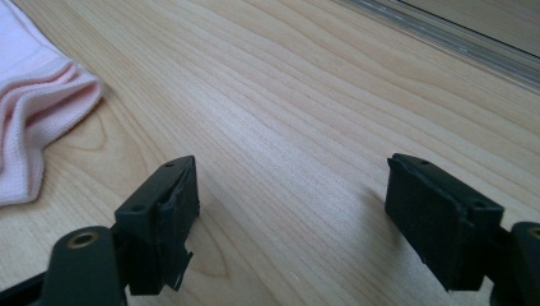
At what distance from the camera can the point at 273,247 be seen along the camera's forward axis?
97 millimetres

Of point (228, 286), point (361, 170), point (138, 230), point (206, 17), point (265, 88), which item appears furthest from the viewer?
point (206, 17)

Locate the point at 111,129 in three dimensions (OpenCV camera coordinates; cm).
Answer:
(-7.1, -1.0, 12.3)

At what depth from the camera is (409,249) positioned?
0.097m

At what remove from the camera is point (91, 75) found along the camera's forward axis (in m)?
0.129

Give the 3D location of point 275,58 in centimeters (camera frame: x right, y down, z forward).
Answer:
(0.3, -5.0, 14.5)

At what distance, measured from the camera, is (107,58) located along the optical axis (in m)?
0.146

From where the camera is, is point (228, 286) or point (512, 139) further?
point (512, 139)

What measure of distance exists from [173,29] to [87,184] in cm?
9.7

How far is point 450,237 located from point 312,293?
4.7 cm

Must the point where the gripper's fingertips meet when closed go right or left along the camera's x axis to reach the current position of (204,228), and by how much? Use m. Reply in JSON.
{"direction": "left", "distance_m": 0.033}

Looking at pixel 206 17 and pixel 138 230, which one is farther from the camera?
pixel 206 17

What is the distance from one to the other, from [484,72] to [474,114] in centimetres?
3.1

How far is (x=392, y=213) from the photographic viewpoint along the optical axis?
98 mm

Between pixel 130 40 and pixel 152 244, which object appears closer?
pixel 152 244

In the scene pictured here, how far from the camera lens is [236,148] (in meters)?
0.118

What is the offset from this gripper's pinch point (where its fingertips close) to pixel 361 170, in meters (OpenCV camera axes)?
(0.028, 0.001, 0.000)

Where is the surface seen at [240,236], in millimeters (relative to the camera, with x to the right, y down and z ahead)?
(-11, 30, 100)

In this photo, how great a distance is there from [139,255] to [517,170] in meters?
0.140

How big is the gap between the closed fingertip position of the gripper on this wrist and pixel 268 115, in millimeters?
29

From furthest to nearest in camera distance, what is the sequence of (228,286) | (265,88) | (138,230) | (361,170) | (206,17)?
1. (206,17)
2. (265,88)
3. (361,170)
4. (228,286)
5. (138,230)

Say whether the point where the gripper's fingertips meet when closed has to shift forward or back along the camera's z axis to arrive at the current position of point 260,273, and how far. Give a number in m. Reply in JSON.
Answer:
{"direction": "back", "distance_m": 0.019}

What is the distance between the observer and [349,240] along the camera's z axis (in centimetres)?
9.8

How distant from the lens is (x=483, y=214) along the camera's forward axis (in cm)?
5.8

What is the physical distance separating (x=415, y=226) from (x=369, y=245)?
2.6cm

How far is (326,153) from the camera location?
11.7 centimetres

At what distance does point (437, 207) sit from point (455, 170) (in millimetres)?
58
